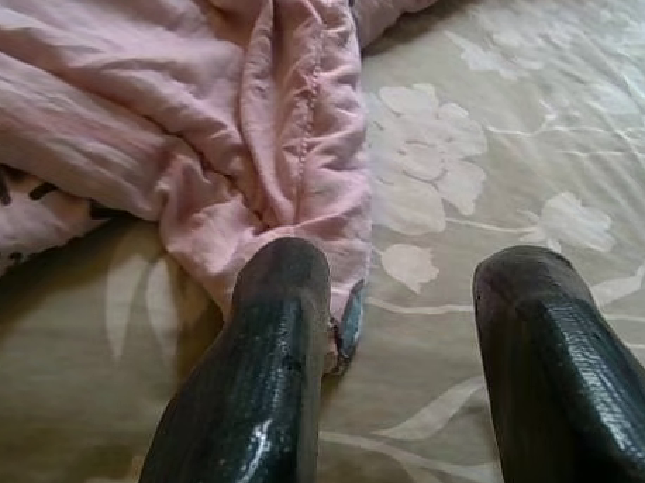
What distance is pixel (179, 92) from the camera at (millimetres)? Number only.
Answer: 261
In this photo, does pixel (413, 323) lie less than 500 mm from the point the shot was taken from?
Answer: yes
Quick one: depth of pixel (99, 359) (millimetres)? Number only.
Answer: 244
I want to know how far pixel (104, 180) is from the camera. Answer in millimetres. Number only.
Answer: 247
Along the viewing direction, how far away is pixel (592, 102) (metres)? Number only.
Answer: 0.379
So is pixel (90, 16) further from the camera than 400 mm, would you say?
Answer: no
